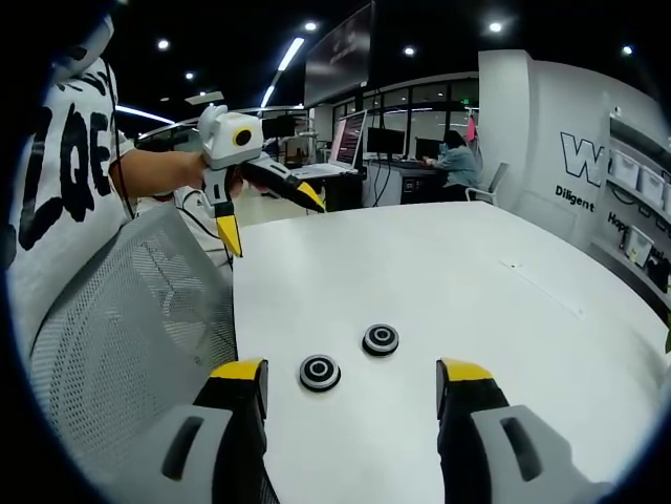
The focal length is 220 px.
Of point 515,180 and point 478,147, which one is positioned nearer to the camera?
point 515,180

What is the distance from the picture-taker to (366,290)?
36.0cm

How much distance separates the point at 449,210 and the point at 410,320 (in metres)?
0.65

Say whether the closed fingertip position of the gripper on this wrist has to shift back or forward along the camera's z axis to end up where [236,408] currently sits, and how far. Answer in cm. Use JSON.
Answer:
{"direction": "back", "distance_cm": 4.3}

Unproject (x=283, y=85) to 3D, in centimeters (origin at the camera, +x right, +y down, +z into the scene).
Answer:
(-124.2, -342.0, 331.7)

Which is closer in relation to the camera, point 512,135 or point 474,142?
point 512,135

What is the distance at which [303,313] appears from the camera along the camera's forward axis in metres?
0.31

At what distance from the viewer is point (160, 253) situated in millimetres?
212

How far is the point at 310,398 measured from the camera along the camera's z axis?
196mm

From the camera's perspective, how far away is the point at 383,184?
2146 mm

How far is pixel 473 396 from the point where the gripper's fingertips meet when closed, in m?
0.08

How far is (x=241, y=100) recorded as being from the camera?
3.49 meters

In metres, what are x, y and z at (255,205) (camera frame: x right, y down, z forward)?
(-1.423, -0.816, 3.219)

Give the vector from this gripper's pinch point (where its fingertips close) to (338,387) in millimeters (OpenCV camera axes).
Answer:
(-12, 78, 83)

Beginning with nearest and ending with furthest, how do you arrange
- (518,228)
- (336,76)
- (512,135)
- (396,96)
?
(336,76), (518,228), (512,135), (396,96)

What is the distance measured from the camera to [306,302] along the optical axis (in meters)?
0.33

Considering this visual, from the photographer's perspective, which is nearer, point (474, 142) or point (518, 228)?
point (518, 228)

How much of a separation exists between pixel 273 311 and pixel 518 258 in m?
0.60

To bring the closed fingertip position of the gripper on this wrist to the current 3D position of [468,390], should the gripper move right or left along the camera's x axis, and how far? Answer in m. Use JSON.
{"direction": "right", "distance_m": 0.066}

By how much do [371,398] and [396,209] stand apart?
66.2 centimetres

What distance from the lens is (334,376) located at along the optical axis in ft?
0.68

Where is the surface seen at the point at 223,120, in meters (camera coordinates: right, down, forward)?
(-0.145, -0.163, 0.197)

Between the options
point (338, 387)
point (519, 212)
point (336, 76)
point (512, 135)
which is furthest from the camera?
point (512, 135)

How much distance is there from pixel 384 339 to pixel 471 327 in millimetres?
146

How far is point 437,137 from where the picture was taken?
10.364 feet

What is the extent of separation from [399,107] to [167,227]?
4.61 m

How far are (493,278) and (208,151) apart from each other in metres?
0.54
